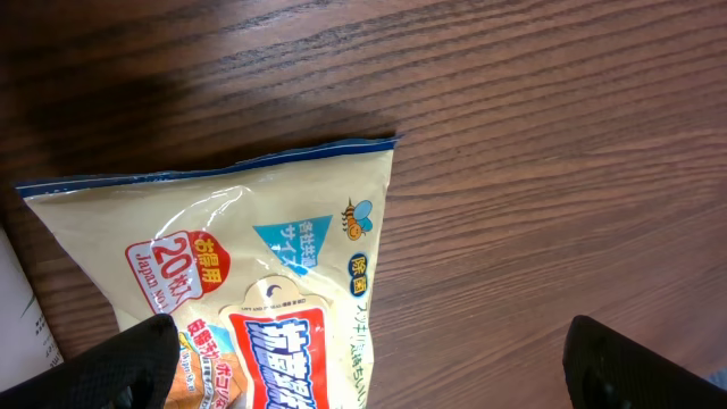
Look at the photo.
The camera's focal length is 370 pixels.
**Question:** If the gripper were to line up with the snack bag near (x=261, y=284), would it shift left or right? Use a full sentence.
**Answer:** Relative to the gripper, the snack bag near (x=261, y=284) is on the left.

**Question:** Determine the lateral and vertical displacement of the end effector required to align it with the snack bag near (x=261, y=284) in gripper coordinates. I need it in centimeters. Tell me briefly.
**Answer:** You'd move 4.2cm left and 2.4cm down.

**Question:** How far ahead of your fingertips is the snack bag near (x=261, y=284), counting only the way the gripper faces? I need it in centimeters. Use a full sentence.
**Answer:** To be level with the snack bag near (x=261, y=284), the gripper must still advance 5.1cm.

